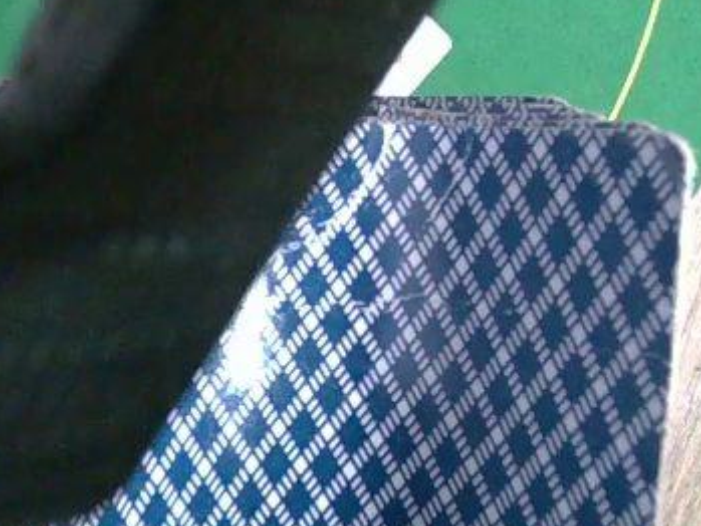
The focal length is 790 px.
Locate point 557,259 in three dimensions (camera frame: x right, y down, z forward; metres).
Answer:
(0.014, 0.000, 0.057)

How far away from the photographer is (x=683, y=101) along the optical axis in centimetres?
26.3

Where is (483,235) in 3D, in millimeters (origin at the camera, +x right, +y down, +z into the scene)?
(10, -2, 58)

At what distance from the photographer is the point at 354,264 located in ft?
0.199

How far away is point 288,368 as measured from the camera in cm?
6.2

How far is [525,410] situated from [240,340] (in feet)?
0.071

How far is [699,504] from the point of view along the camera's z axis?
0.931ft

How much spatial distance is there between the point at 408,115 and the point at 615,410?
0.084ft

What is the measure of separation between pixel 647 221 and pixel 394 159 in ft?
0.059

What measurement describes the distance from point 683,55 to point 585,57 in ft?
0.106

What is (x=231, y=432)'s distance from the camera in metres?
0.062

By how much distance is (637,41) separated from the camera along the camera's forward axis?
25.9cm

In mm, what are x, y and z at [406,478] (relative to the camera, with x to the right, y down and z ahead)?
(4, 16, 61)

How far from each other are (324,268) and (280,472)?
0.016 meters

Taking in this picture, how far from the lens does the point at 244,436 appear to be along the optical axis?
6.2cm

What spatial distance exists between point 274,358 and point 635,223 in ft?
0.091

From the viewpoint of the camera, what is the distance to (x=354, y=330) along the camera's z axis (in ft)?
0.201

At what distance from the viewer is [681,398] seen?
0.913 ft
